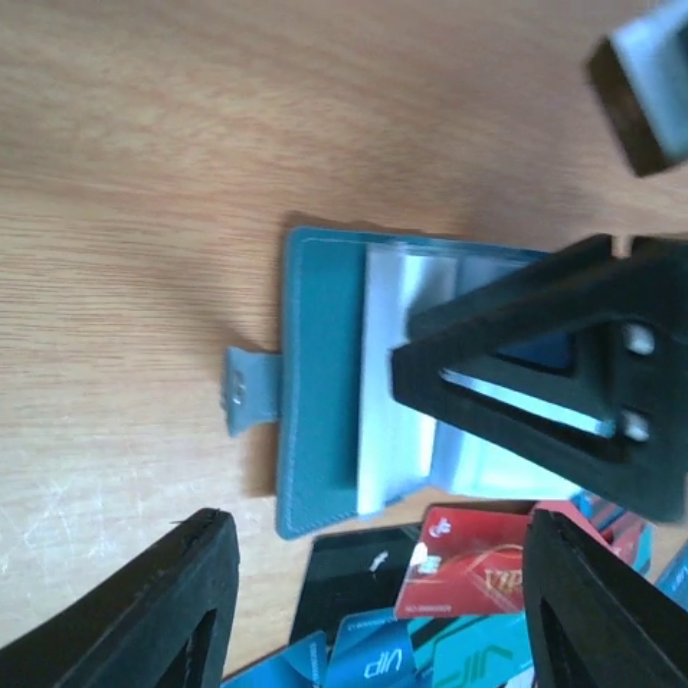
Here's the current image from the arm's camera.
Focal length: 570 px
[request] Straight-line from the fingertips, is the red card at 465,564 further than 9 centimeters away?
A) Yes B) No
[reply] A
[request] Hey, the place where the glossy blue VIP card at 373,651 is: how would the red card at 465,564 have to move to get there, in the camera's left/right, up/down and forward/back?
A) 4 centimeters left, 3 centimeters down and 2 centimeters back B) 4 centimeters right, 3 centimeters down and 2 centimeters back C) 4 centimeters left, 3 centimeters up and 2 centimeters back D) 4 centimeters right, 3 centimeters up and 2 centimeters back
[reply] A
